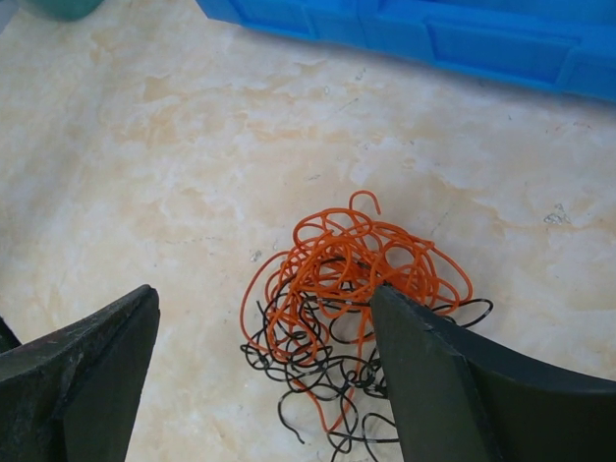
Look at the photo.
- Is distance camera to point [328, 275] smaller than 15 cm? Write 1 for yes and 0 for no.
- 0
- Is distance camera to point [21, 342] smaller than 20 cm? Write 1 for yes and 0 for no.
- 0
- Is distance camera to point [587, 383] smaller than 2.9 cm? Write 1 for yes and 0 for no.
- 0
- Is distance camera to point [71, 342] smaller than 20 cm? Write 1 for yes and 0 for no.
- 1
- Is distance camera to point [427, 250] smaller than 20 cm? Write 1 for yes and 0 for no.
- 0
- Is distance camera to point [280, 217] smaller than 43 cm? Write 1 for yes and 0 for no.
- 1
